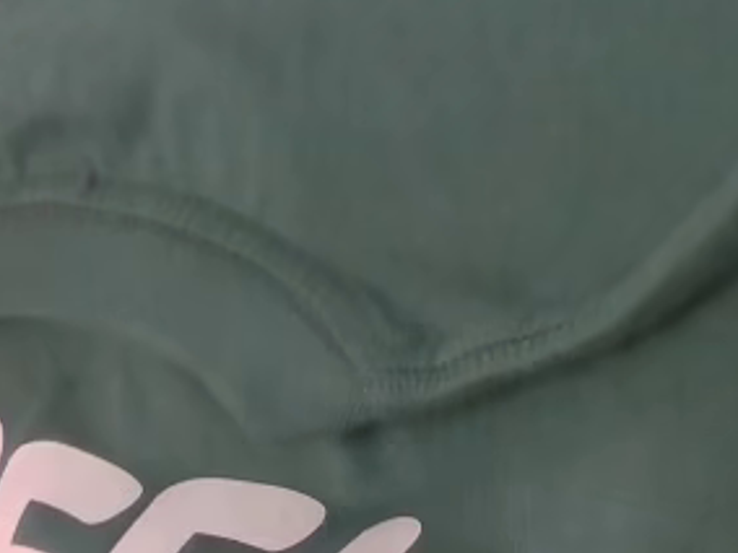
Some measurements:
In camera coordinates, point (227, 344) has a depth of 29.7 centimeters.
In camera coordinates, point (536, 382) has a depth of 25.5 centimeters.
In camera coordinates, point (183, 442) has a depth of 29.7 centimeters.
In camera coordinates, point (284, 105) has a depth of 30.4 centimeters.
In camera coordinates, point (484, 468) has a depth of 25.6 centimeters.
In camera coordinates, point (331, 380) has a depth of 28.0 centimeters.
